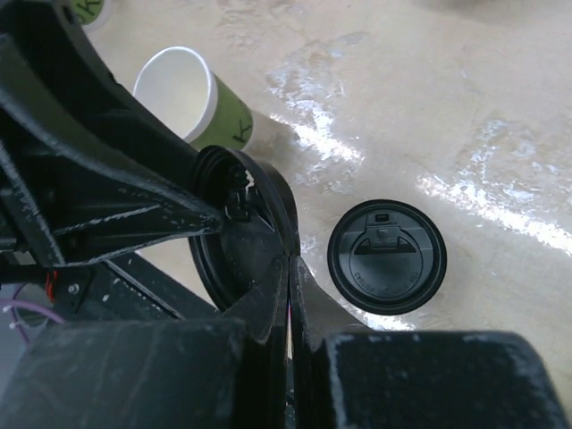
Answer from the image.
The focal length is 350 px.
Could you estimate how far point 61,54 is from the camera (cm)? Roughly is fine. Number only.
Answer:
16
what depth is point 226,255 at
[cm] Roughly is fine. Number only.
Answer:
19
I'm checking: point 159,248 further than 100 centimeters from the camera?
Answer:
No
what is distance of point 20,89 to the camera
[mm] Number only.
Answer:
112
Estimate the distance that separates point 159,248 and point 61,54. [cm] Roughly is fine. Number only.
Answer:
31
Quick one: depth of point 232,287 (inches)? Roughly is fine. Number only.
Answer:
7
